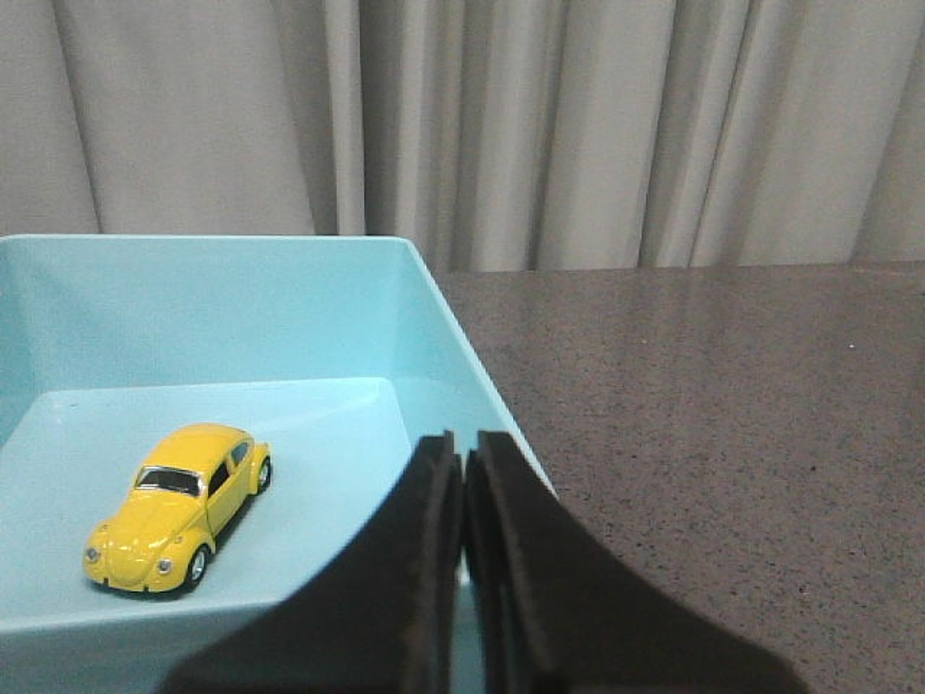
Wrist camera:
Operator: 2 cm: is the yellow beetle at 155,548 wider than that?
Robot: yes
